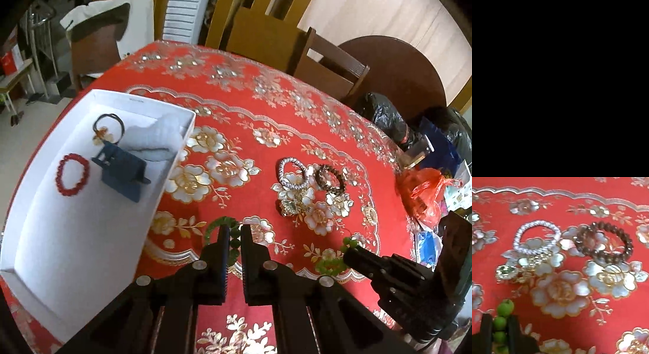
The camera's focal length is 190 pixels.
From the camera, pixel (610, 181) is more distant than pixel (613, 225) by 7.4 cm.
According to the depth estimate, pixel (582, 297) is 20.0 cm from the camera.
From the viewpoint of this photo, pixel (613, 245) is 23.6 cm away.
